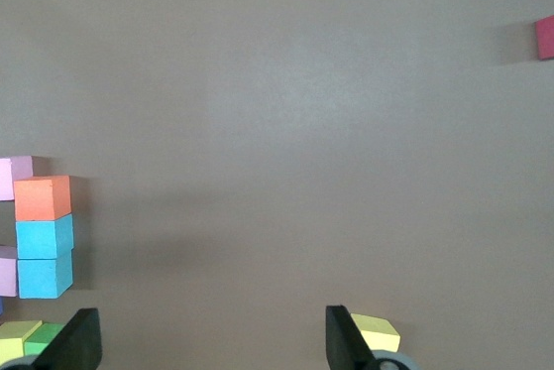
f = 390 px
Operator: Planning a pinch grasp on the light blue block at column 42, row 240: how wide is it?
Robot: 57 millimetres.
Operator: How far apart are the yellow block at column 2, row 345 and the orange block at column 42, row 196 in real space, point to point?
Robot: 247 millimetres.
